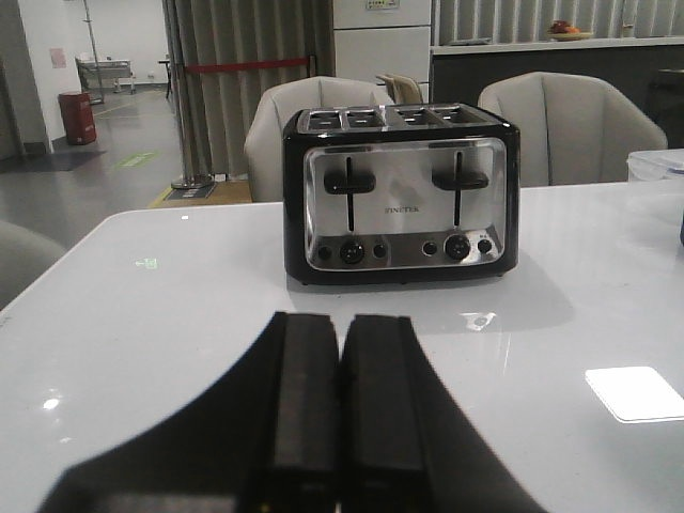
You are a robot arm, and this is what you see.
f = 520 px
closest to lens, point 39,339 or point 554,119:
Point 39,339.
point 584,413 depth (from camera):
38.9 cm.
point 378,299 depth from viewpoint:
57.0 cm.
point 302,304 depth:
56.9 cm.
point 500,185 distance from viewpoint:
56.2 cm.
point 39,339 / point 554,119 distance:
138.2 cm.
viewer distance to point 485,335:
49.3 cm.
